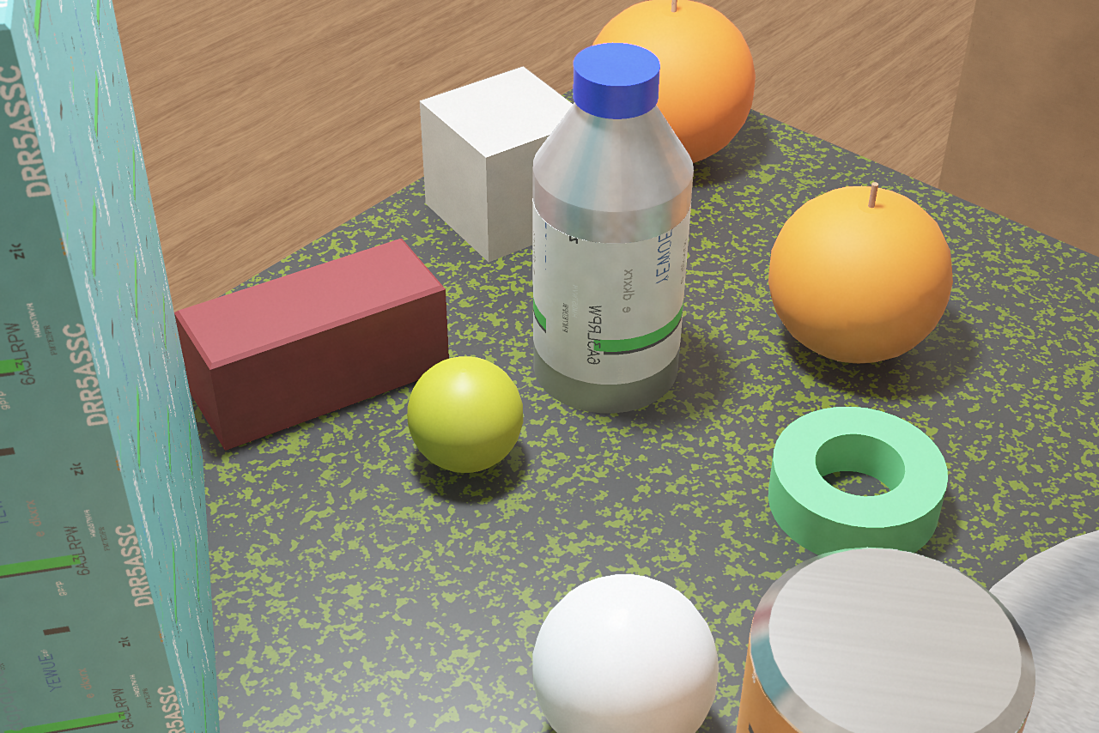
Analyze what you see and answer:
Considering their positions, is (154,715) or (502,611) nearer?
(154,715)

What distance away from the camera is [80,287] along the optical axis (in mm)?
295

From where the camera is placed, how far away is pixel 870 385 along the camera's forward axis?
23.97 inches

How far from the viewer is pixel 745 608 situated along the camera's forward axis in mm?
521

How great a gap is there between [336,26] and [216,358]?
2257mm

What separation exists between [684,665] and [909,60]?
7.688 feet

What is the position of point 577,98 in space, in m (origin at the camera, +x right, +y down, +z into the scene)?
(0.010, -0.093, 0.530)

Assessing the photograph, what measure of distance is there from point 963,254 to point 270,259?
162.2cm

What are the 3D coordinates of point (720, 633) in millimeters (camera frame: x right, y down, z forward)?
(58, 90, 513)

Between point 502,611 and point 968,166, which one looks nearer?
point 502,611

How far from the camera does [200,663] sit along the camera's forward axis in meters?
0.445

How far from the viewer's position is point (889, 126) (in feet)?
8.091

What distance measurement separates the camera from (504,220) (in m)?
0.661

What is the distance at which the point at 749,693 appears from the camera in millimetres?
363

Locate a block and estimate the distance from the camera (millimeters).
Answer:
(488,157), 635 millimeters

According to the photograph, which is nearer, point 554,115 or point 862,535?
point 862,535

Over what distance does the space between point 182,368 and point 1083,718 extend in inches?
12.63

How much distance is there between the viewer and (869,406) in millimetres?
600
